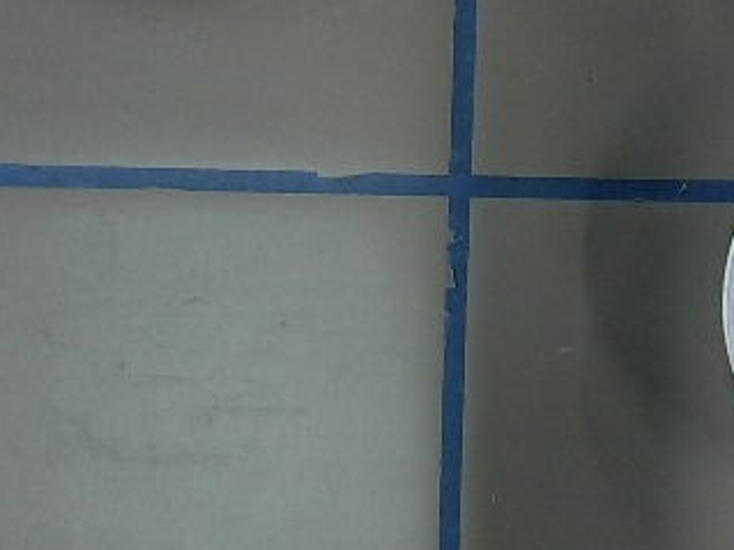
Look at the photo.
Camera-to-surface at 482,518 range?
about 504 millimeters
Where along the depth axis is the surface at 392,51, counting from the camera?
about 479 millimeters
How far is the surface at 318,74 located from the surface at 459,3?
about 71 millimeters
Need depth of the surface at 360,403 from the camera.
about 500 millimeters
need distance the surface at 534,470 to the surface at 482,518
about 34 millimeters
